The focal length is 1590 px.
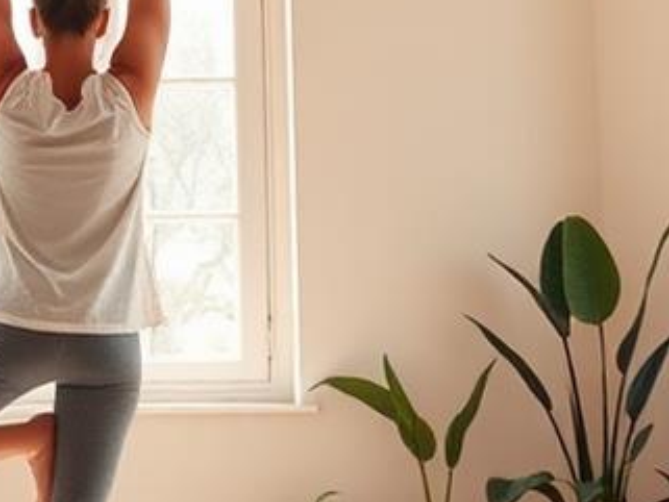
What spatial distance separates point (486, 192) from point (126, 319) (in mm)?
2266

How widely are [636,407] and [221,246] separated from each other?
123 cm

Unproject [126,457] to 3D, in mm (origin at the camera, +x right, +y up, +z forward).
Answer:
(-567, -566, 4331)

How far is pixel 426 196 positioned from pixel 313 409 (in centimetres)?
68

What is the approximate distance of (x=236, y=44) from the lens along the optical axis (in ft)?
15.5

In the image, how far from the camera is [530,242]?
15.2 feet

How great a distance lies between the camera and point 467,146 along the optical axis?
15.2 feet

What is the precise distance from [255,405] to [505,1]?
1.36m

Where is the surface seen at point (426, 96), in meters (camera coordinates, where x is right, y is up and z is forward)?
(0.25, 0.43, 4.63)

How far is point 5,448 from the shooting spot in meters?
2.47

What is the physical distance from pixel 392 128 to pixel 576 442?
3.29 feet

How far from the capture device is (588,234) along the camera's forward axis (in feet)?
14.2

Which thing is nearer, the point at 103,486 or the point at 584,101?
the point at 103,486

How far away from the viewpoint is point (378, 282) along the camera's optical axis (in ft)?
14.8

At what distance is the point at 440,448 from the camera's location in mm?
4515

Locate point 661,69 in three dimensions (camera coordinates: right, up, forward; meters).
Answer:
(0.87, 0.49, 4.57)

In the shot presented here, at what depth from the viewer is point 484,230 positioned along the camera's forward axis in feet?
15.1

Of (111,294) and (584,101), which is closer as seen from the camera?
(111,294)

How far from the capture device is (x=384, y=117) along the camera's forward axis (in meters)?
4.59

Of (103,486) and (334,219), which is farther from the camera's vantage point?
(334,219)

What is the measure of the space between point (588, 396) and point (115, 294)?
238cm
